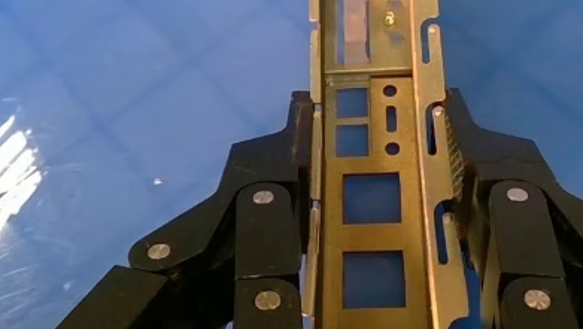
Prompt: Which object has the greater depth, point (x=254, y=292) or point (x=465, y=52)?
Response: point (x=465, y=52)

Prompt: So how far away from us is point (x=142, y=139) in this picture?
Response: 18.6 centimeters

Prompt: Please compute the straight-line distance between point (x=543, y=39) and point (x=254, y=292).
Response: 13.0 centimeters

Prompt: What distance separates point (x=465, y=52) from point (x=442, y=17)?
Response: 1.5 centimeters

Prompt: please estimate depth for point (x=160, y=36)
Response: 20.2 centimeters

